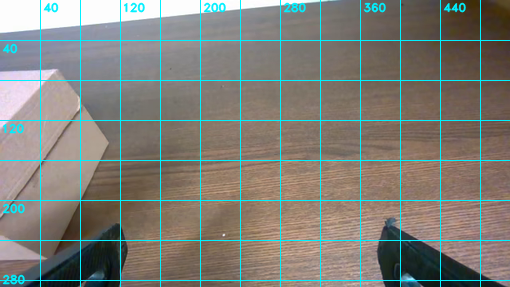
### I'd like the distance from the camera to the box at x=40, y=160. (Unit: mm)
about 207 mm

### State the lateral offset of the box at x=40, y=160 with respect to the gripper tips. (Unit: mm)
left: 173 mm

